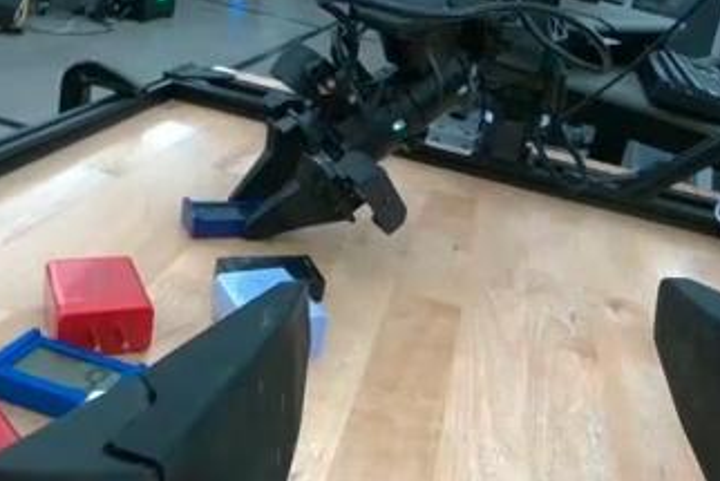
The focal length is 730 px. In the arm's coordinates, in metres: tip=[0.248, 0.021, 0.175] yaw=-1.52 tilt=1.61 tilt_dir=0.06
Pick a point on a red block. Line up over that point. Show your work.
Red block: at (97, 296)
Going straight down, the gripper lands: below the picture
Gap right in the picture: about -0.144 m
Gap up in the picture: about 0.236 m
Picture right, in the arm's axes = (cos(yaw), sin(yaw)) = (cos(-1.52), sin(-1.52)) = (0.051, -0.999)
Picture up, in the arm's axes = (-sin(yaw), cos(yaw)) = (0.999, 0.051)
Move = gap right * picture right + gap up * picture up = -0.144 * (0.051, -0.999) + 0.236 * (0.999, 0.051) = (0.228, 0.156) m
New position = tip + move = (0.248, 0.021) + (0.228, 0.156) = (0.476, 0.177) m
Distance to move = sqrt(0.228^2 + 0.156^2) = 0.276 m
Lined up to begin with (within 0.02 m)? 0.276 >= 0.02, so no
